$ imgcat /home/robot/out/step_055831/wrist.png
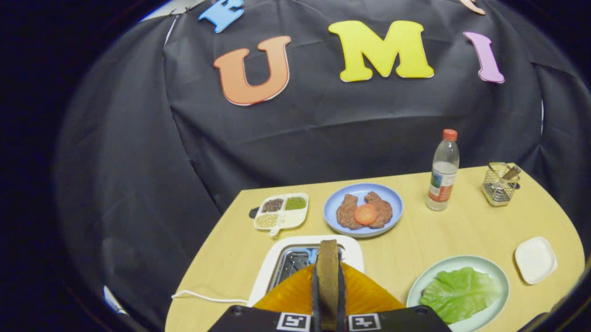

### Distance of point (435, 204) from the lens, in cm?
36.8

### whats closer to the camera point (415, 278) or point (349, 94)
point (415, 278)

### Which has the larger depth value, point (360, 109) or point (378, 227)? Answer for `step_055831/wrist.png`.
point (360, 109)

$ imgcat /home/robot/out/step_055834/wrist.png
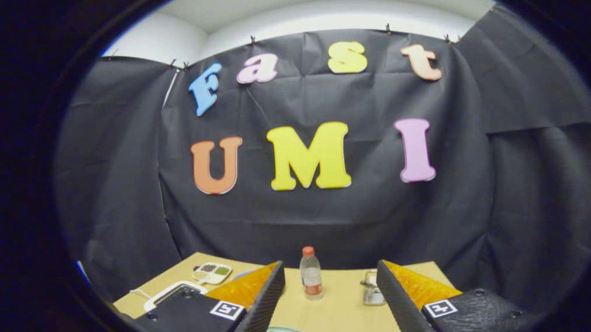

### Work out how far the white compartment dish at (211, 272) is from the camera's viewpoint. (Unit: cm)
62.6

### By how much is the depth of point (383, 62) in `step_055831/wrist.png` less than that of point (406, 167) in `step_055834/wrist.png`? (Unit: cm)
15.9

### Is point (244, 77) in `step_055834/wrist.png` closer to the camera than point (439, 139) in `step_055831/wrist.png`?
No.

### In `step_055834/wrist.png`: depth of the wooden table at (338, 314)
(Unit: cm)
36.3

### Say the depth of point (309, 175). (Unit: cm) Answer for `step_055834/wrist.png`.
82.4

